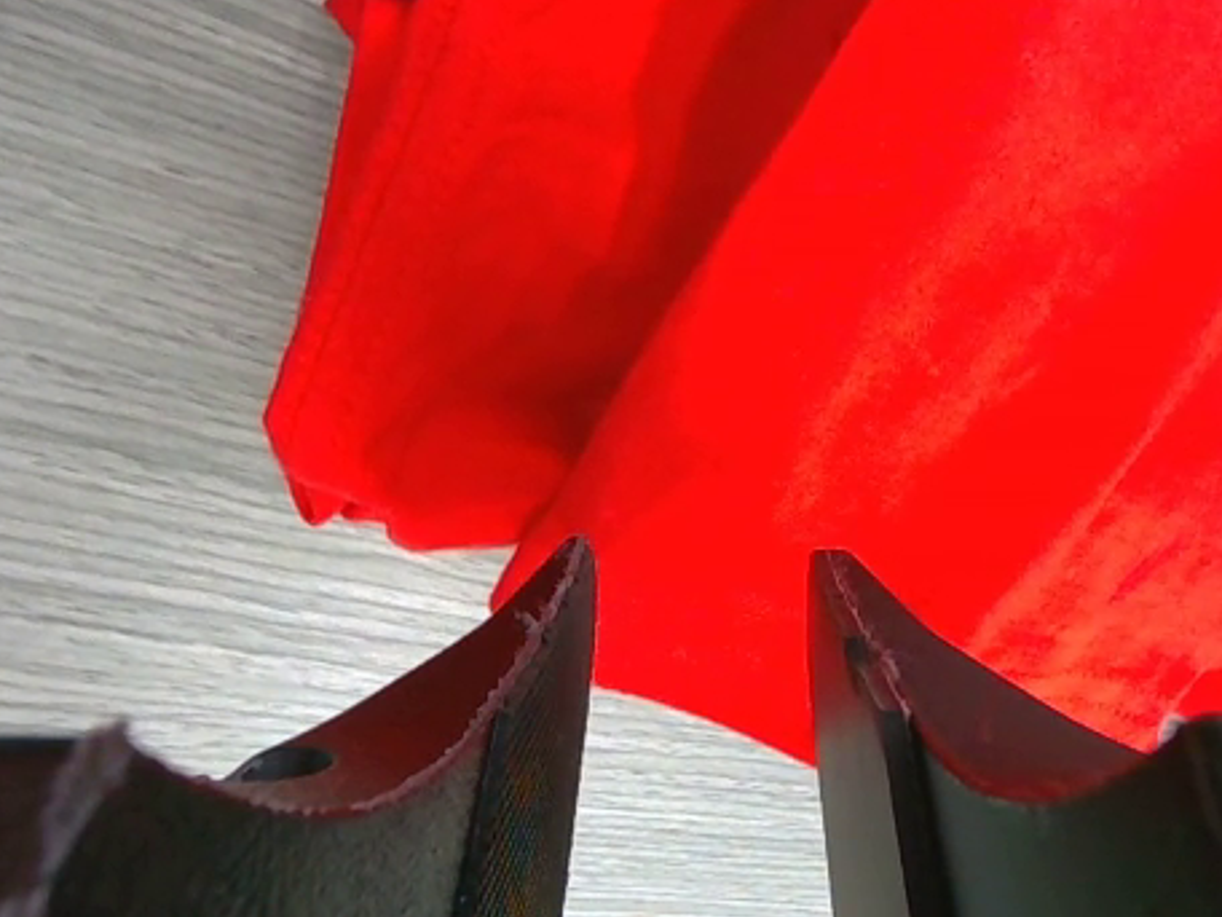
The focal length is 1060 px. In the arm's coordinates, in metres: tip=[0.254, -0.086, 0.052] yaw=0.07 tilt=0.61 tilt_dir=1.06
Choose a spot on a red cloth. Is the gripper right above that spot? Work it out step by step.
Red cloth: at (1035, 197)
Where the gripper would land: (660, 505)
Error right in the picture: about 0.068 m
Error up in the picture: about 0.045 m
Picture right, in the arm's axes = (cos(yaw), sin(yaw)) = (cos(0.07), sin(0.07)) = (0.998, 0.070)
Picture up, in the arm's axes = (-sin(yaw), cos(yaw)) = (-0.070, 0.998)
Move = error right * picture right + error up * picture up = 0.068 * (0.998, 0.070) + 0.045 * (-0.070, 0.998) = (0.065, 0.050) m
New position = tip + move = (0.254, -0.086) + (0.065, 0.050) = (0.319, -0.036) m
Length of the move = sqrt(0.065^2 + 0.050^2) = 0.082 m
Lined up (within 0.02 m)? 0.082 >= 0.02, so no
